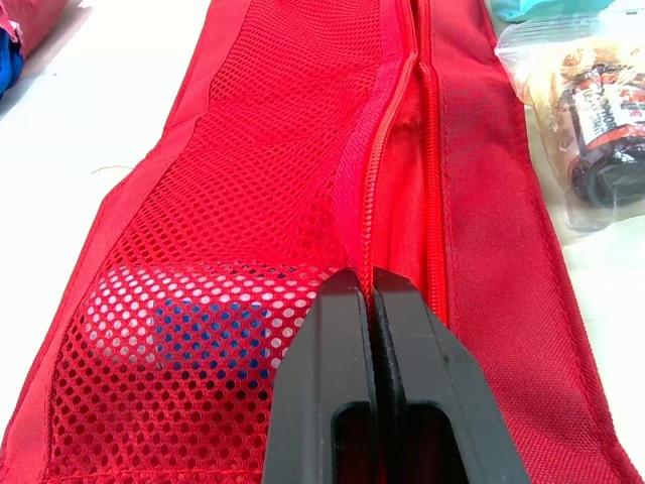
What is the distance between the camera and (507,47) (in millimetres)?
166

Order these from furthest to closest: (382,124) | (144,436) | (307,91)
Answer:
(307,91)
(382,124)
(144,436)

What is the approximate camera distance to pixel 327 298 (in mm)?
79

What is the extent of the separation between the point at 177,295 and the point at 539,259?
0.353 feet

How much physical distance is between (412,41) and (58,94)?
264 mm

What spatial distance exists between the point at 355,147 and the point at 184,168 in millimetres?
79

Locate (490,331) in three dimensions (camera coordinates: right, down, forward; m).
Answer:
(0.045, 0.024, 0.107)

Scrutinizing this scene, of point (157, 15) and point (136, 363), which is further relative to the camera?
point (157, 15)

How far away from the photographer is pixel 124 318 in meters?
0.111

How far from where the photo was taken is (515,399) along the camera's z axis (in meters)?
0.098

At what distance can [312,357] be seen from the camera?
64 millimetres

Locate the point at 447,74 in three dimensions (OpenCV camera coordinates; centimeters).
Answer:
(5.1, -7.1, 16.4)

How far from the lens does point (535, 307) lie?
109 mm

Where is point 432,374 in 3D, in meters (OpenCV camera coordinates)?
(0.017, 0.020, 0.061)

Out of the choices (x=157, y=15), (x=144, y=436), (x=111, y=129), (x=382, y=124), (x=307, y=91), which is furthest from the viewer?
(x=157, y=15)

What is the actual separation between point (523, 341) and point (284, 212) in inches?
3.12

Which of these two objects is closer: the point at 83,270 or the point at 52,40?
the point at 83,270

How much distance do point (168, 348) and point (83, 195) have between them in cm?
13.2

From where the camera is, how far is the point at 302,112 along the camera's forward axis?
0.544 ft

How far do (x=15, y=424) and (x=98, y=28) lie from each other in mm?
364

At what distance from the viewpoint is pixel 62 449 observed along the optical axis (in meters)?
0.101

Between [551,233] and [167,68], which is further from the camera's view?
[167,68]

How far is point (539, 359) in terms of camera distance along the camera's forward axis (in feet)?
0.329
